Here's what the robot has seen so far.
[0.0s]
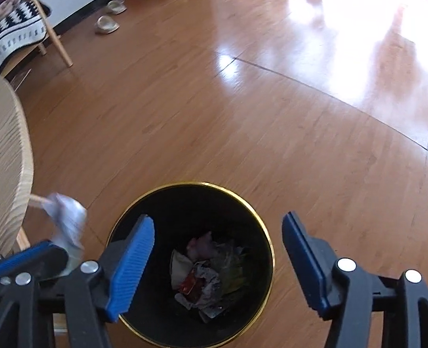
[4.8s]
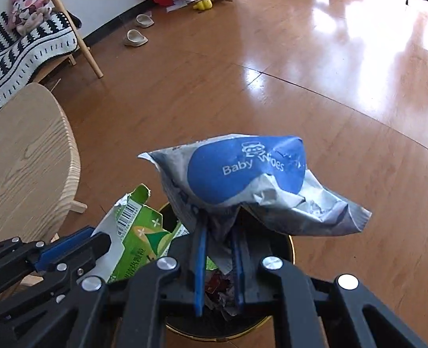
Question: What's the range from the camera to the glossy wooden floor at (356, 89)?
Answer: 785 mm

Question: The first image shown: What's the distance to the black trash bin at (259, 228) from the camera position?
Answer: 315 mm

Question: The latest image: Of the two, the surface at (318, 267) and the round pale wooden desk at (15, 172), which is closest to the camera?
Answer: the round pale wooden desk at (15, 172)

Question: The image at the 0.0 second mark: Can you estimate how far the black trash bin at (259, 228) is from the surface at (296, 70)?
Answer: 728 mm

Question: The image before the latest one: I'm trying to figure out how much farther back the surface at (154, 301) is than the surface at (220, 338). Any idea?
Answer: 138 mm

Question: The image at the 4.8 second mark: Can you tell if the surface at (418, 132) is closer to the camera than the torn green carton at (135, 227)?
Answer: nope

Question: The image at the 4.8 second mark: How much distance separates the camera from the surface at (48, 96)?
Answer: 363 mm

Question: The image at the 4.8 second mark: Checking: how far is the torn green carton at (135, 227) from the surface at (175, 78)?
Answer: 994 mm

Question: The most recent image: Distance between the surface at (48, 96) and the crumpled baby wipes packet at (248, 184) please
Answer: 441 mm

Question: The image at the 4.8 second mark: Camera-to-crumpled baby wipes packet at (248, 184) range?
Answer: 104 mm

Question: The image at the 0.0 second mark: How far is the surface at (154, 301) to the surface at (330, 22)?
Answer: 1386 mm

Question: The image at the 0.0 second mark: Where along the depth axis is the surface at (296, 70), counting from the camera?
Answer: 819 mm

